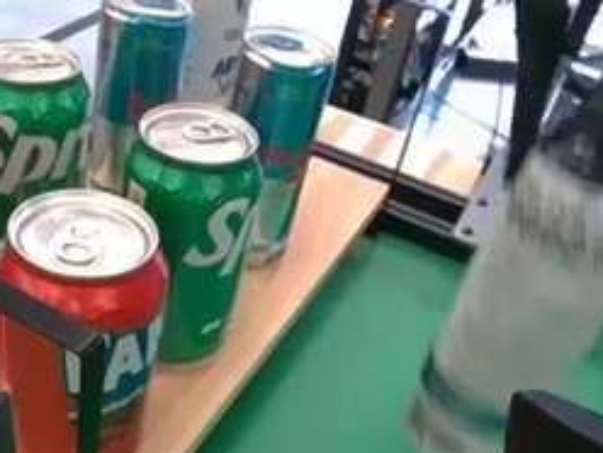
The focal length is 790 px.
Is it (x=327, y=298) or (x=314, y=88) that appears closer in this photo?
(x=314, y=88)

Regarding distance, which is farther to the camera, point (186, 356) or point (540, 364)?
point (186, 356)

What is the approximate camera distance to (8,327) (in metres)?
0.280

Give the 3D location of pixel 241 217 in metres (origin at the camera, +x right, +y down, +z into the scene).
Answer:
(-0.028, -0.004, 0.363)

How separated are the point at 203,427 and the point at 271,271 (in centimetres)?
14.5

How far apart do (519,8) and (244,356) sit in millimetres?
227

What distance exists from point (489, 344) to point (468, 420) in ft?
0.135

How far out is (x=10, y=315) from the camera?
22.3 cm

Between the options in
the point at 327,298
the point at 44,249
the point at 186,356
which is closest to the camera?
the point at 44,249

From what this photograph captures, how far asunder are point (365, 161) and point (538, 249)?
42.6 cm

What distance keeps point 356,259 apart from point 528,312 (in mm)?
318

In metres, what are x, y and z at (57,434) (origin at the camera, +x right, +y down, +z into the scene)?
(-0.097, 0.082, 0.298)

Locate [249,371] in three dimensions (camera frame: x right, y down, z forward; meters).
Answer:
(-0.030, 0.080, 0.430)

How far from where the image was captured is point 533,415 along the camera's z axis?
104mm

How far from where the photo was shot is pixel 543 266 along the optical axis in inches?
12.04

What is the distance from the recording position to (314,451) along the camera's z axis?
0.454m

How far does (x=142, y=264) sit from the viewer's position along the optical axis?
28.1 centimetres

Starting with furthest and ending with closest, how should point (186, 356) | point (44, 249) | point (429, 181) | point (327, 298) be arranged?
point (429, 181) > point (327, 298) > point (186, 356) > point (44, 249)

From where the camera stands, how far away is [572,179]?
0.965ft

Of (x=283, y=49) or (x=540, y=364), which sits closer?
(x=540, y=364)

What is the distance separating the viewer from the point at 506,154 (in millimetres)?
328

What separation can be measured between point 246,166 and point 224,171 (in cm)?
1.2

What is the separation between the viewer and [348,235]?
0.573 meters
